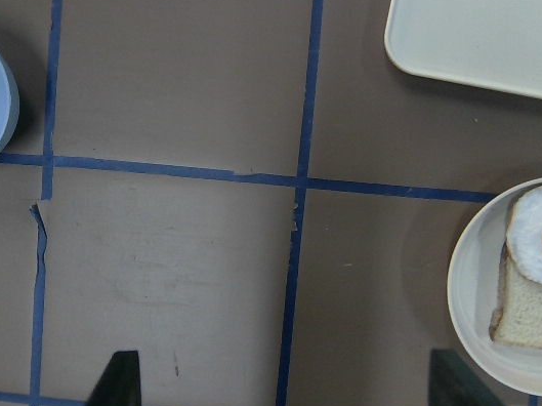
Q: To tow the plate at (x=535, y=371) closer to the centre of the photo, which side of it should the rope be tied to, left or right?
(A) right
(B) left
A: (B) left
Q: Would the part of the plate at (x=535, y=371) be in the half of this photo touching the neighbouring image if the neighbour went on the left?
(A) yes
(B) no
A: (B) no
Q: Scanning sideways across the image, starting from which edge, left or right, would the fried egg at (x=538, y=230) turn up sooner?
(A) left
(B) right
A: (B) right
